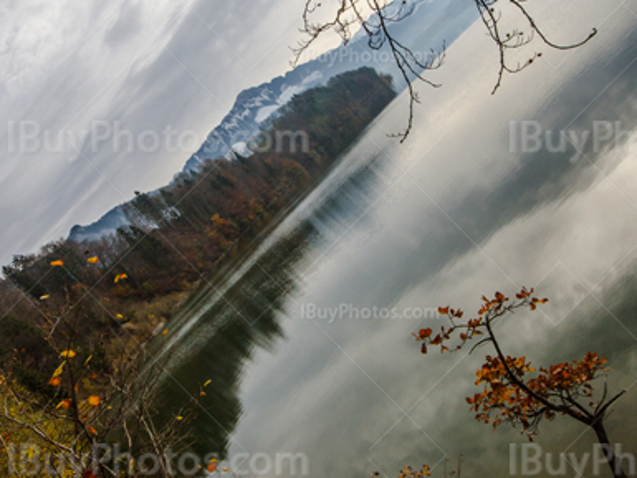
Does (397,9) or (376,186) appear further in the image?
(376,186)

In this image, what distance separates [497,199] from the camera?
21.4m

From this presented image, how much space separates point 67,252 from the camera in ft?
110

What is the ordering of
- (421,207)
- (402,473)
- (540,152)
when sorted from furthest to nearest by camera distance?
(421,207)
(540,152)
(402,473)

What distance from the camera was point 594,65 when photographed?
87.2ft

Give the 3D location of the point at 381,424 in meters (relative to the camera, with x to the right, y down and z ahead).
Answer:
(1.69, 4.88, 15.25)

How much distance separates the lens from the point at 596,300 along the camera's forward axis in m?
12.9

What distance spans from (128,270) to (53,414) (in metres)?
49.4

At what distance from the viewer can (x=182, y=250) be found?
2415 inches

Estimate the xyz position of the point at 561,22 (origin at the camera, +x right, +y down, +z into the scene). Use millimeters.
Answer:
(15782, -14223, 33899)

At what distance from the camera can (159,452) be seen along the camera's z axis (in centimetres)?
778

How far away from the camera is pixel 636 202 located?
49.5ft

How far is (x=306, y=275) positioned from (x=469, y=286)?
20.0 meters

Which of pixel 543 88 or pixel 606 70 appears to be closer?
pixel 606 70

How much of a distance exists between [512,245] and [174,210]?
59.2 meters

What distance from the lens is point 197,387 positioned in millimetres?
25958

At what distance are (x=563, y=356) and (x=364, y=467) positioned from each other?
18.7 feet

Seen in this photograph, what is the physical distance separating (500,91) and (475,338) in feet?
99.6

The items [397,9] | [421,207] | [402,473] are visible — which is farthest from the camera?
[421,207]

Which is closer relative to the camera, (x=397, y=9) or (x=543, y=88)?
(x=397, y=9)

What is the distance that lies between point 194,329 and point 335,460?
999 inches

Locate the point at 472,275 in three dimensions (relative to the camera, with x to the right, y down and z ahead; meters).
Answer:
(5.03, 1.07, 17.98)

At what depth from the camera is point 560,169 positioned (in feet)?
64.2
